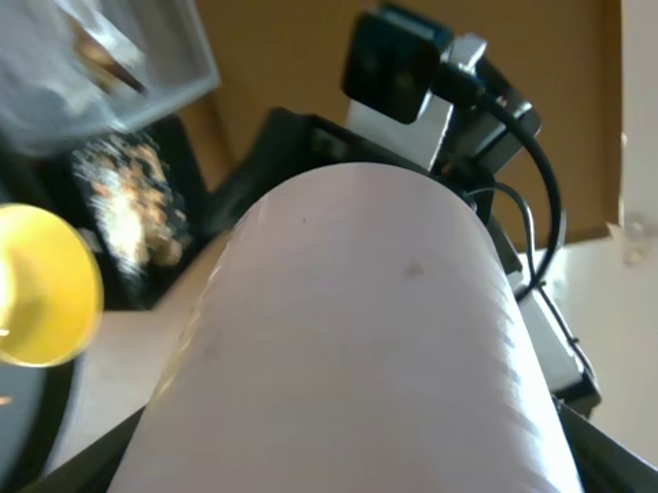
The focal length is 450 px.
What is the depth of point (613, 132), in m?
0.903
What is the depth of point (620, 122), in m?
0.894
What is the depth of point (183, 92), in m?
0.535
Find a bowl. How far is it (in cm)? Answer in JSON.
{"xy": [11, 293], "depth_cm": 34.6}
